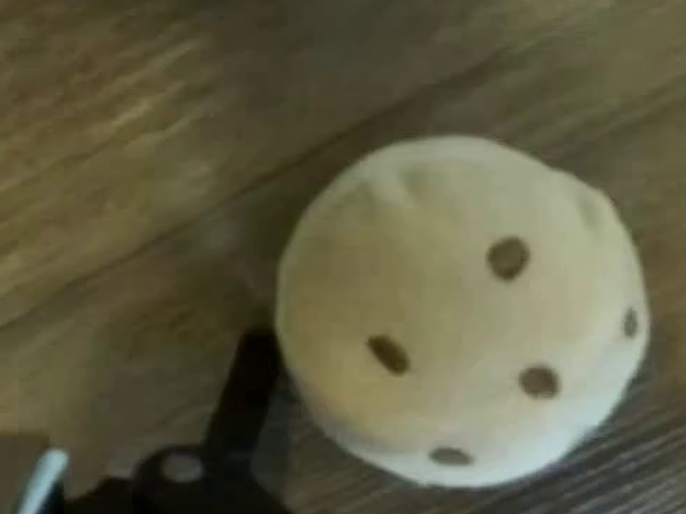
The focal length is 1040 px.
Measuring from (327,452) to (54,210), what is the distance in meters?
0.064

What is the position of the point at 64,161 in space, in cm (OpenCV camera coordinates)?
(-3.9, -1.3, 14.5)

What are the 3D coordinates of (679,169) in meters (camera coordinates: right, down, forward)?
(0.056, -0.014, 0.172)

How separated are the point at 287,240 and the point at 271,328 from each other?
0.016 meters

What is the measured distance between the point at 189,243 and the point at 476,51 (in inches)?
2.00

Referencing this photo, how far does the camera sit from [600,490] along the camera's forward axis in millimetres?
204

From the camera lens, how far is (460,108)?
157 millimetres

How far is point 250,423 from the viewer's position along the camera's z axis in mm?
139

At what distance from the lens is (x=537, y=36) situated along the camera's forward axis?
0.154 m

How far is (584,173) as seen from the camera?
0.552ft

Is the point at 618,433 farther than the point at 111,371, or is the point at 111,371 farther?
the point at 618,433

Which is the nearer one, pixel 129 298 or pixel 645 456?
pixel 129 298

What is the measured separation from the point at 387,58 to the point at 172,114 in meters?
0.032

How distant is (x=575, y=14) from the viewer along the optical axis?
155 millimetres

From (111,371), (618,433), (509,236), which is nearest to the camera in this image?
(509,236)

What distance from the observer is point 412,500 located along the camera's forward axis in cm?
19.1

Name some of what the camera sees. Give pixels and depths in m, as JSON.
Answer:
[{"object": "toy", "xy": [462, 315], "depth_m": 0.129}]

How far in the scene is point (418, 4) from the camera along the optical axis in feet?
0.484
